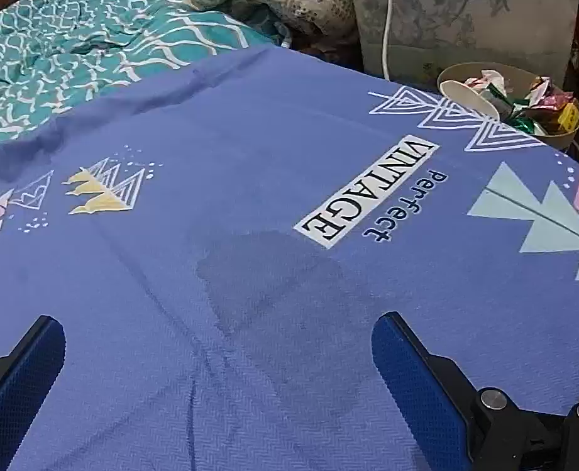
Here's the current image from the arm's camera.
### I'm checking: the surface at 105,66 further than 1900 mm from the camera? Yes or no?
No.

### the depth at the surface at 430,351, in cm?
Approx. 21.1 cm.

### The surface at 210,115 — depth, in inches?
Approx. 18.3 in.

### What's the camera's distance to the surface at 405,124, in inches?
Approx. 15.3 in.

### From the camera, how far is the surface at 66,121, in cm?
Approx. 49.3 cm.

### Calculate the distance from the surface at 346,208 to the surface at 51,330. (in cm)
Approx. 24.5 cm.

